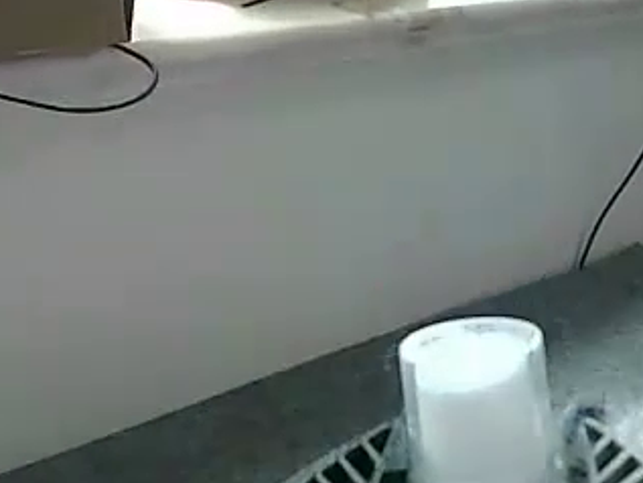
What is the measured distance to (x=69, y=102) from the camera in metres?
0.476

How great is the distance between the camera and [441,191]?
684 mm

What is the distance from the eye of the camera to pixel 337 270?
659 millimetres

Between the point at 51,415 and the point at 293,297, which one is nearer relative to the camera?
the point at 51,415

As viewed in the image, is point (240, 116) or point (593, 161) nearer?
point (240, 116)

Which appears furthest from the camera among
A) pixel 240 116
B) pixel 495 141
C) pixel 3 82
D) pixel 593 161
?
pixel 593 161

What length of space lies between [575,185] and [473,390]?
684 mm

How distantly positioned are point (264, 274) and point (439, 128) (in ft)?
0.533

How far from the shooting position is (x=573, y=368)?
703 millimetres

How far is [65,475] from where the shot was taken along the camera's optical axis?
1.931 feet

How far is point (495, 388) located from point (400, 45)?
490 millimetres

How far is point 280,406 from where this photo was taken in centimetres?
65.0

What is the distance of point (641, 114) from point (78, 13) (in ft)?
1.680

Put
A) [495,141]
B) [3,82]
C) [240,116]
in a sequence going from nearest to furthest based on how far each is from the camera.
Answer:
[3,82]
[240,116]
[495,141]

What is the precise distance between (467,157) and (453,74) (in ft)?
0.230

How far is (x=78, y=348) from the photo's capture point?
0.570 metres

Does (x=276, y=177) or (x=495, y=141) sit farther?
(x=495, y=141)

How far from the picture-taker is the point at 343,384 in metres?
0.675

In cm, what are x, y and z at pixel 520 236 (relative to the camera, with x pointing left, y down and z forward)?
(-16.6, -0.5, 75.8)

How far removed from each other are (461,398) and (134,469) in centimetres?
50.9

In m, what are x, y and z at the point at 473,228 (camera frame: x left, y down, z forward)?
(-0.120, -0.011, 0.722)

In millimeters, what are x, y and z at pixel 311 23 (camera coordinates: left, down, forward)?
(5, -127, 551)

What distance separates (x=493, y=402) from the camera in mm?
119
